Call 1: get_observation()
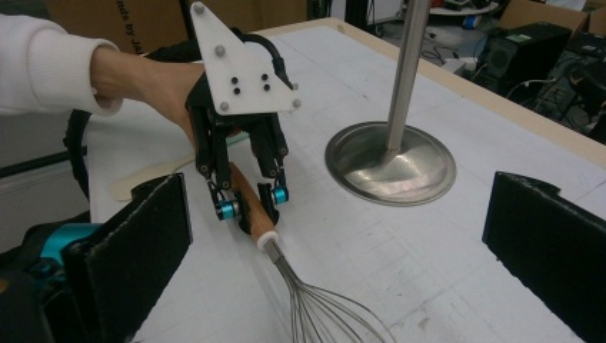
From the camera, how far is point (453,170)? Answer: Its depth is about 340 mm.
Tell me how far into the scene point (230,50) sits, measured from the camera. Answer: It's about 201 mm away.
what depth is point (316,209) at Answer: It's 306 mm away.
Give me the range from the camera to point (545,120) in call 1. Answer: It's about 436 mm away.
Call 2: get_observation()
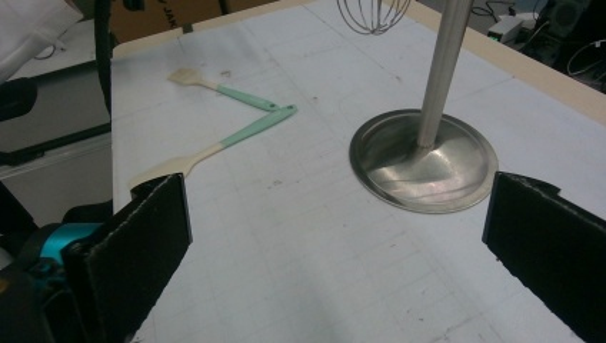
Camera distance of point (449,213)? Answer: 276 mm, roughly.
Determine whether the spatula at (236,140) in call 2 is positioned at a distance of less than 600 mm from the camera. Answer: Yes
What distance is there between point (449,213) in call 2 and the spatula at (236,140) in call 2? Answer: Roughly 238 mm.
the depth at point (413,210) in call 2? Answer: About 279 mm from the camera.
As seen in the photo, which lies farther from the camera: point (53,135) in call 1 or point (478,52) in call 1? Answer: It's point (478,52) in call 1.
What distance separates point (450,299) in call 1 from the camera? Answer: The camera is 236 mm from point (450,299) in call 1.
